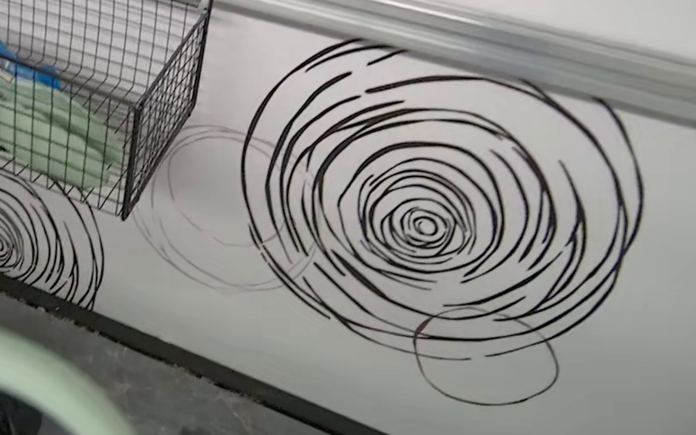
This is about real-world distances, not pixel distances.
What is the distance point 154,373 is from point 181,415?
0.053 meters

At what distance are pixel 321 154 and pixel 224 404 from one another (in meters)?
0.281

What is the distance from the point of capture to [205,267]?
2.040 feet

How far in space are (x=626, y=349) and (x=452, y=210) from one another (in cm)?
18.4

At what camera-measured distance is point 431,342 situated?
63.2 centimetres

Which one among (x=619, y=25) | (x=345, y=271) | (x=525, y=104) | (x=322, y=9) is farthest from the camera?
(x=345, y=271)

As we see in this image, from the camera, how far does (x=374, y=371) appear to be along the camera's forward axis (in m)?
0.661

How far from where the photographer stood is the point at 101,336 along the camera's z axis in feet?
2.053

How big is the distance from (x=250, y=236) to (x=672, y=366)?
1.204 ft

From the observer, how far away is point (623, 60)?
1.422 ft

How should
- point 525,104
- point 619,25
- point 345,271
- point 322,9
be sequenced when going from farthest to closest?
point 345,271 → point 525,104 → point 619,25 → point 322,9

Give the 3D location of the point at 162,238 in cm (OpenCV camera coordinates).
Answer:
(-20.4, 2.4, 61.0)

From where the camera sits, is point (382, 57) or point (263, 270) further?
point (263, 270)

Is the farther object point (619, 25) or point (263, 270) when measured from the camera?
point (263, 270)

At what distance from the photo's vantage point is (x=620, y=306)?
58.1 centimetres

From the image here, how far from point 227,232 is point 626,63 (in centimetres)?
35.5

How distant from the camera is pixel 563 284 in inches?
22.75

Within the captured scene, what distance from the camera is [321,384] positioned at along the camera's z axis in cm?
68.1

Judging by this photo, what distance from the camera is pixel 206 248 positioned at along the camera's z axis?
610 mm

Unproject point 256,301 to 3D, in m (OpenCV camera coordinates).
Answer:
(-0.104, 0.086, 0.636)

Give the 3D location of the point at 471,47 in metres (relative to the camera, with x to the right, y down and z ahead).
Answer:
(0.079, -0.112, 0.432)

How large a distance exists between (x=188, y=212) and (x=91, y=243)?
5.53 inches

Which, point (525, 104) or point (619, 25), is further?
point (525, 104)
